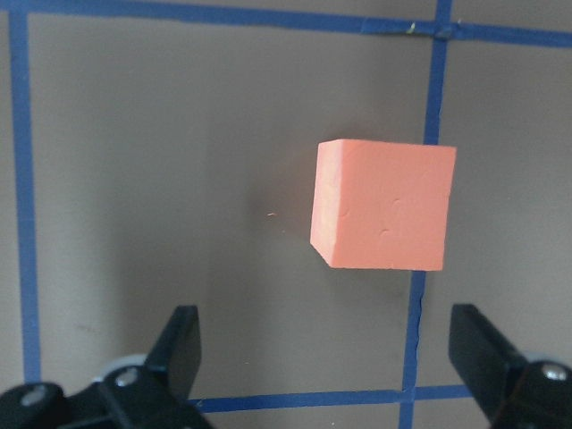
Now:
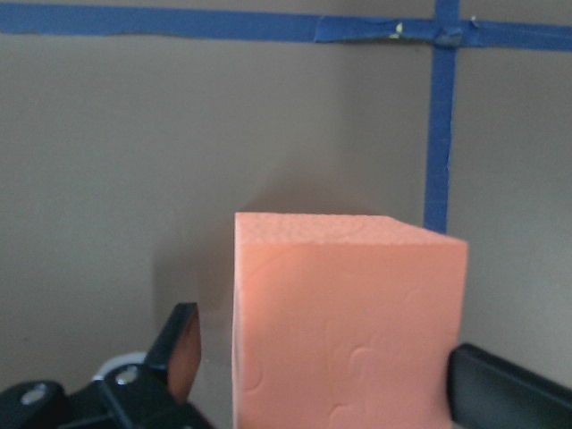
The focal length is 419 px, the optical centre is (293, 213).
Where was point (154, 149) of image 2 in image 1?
[261, 96]
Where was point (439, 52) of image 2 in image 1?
[437, 42]
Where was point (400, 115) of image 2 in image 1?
[411, 81]
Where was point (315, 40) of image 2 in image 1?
[361, 32]
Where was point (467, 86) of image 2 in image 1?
[454, 64]
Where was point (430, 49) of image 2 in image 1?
[431, 40]
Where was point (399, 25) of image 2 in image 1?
[413, 24]
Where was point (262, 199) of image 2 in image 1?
[323, 130]
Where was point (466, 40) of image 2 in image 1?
[453, 35]
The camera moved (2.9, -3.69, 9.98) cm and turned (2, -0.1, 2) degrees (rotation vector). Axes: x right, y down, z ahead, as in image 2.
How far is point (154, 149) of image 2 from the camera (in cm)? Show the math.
In image 1: (261, 96)
Lens distortion: small
Without the rotation = (261, 96) rotated by (-2, 0.1, -2) degrees = (258, 113)
Disparity in x = 258 - 154 = 104 px
Pixels from centre = 258 - 293 = -35 px
Depth = (focal length · move right - pixels from centre · move ahead) / disparity = (419 · 2.9 - (-35) · 9.98) / 104 = (1215.1 - (-349.3)) / 104 = 1564.4 / 104 = 15.0 cm
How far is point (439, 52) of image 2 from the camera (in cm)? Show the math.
In image 1: (437, 42)
Lens distortion: small
Without the rotation = (437, 42) rotated by (-2, 0.1, -2) degrees = (430, 54)
Disparity in x = 430 - 439 = -9 px, too small to triangulate
Depth by eye ≈ 16.0 cm
